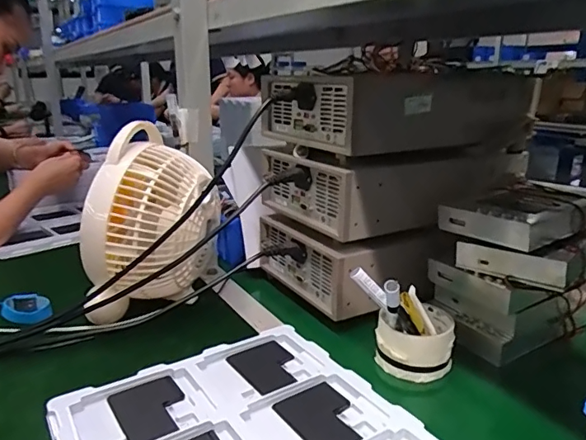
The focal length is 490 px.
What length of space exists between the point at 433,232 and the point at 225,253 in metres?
0.358

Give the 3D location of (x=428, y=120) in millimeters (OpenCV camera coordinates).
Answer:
(170, -123, 606)

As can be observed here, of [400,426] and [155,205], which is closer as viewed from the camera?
[400,426]

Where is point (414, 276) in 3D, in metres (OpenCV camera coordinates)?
(0.160, 0.074, 0.640)

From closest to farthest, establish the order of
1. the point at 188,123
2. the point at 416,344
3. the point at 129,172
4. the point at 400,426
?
the point at 400,426 → the point at 416,344 → the point at 129,172 → the point at 188,123

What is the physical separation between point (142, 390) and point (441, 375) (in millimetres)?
320

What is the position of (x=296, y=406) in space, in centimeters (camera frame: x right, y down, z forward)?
(0.3, 18.8, 49.1)

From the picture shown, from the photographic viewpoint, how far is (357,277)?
0.534m

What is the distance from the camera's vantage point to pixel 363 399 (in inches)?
19.00

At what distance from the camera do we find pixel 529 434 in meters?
0.556

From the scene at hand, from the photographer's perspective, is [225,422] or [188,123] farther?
[188,123]

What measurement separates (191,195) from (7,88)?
6.497 feet

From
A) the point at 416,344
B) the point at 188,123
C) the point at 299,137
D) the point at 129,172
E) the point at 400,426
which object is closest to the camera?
the point at 400,426

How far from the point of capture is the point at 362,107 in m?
0.537

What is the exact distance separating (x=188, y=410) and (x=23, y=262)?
1.802 feet

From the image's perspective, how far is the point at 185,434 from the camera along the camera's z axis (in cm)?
43.1

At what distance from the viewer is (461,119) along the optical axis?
2.090 feet

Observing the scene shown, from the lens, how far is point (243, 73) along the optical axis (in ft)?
6.827

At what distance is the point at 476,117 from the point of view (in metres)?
0.651

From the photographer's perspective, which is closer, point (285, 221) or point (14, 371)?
point (14, 371)

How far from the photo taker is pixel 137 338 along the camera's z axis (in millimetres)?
591

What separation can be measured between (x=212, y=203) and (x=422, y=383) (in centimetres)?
34.9

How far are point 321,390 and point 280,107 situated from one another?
1.218 feet
